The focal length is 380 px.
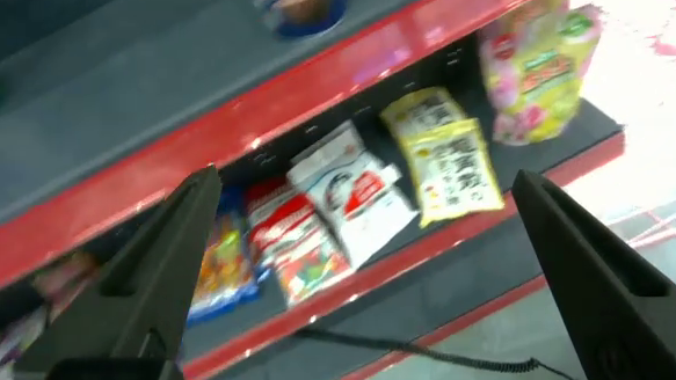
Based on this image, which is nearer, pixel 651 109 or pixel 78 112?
pixel 78 112

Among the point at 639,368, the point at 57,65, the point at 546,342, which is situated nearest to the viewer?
the point at 639,368

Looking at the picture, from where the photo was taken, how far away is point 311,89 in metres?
0.301

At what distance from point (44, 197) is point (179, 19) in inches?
8.56

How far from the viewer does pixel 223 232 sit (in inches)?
28.17

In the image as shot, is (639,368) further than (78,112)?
No

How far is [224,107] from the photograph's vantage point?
0.294 meters

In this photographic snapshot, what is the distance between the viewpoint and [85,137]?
32.7cm

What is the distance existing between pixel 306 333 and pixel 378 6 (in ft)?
2.891

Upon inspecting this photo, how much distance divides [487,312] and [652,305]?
3.227 feet

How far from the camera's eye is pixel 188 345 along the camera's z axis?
2.148 feet

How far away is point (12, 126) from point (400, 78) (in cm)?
59.9

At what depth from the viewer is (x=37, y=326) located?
30.32 inches

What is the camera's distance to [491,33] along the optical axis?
1.877ft

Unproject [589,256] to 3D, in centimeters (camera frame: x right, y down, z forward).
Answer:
(5.9, 1.6, 8.9)

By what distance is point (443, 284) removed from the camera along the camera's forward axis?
0.975 metres

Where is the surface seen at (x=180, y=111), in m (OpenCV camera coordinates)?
(-0.123, -0.060, 0.300)

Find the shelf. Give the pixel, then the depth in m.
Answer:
[317,89], 0.302 m
